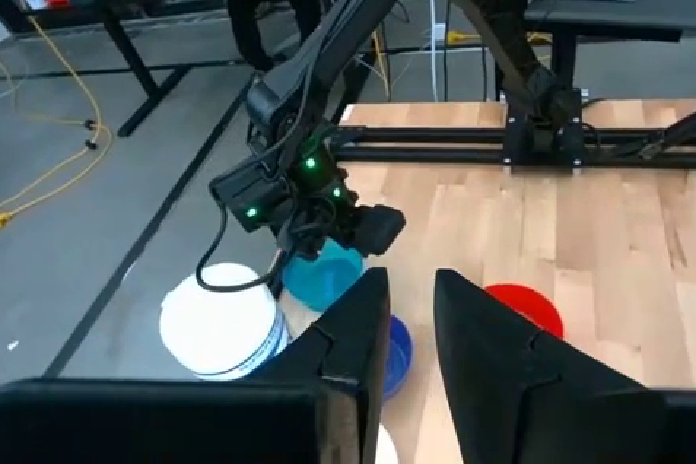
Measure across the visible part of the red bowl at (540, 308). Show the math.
Physical size ≈ 8.4 cm
Edges: (499, 284), (562, 324)
Apparent size = sqrt((562 - 499)^2 + (324 - 284)^2) = 75 px
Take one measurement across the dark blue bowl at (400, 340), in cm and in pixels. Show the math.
Physical size ≈ 8.0 cm
Edges: (395, 394), (402, 324)
Apparent size = sqrt((402 - 395)^2 + (394 - 324)^2) = 70 px
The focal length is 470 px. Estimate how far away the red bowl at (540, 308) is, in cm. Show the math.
Distance from the camera = focal length * physical size / apparent size = 470 * 8.4 / 75 = 52.6 cm
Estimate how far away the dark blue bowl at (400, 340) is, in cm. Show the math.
Distance from the camera = focal length * physical size / apparent size = 470 * 8.0 / 70 = 53.7 cm
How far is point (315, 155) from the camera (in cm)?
50.6
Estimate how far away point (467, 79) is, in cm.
232.6
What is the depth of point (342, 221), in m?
0.559
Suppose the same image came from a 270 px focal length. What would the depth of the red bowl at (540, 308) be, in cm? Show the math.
Distance from the camera = focal length * physical size / apparent size = 270 * 8.4 / 75 = 30.2 cm
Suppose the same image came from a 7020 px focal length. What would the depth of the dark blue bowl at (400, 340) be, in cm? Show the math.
Distance from the camera = focal length * physical size / apparent size = 7020 * 8.0 / 70 = 802.3 cm
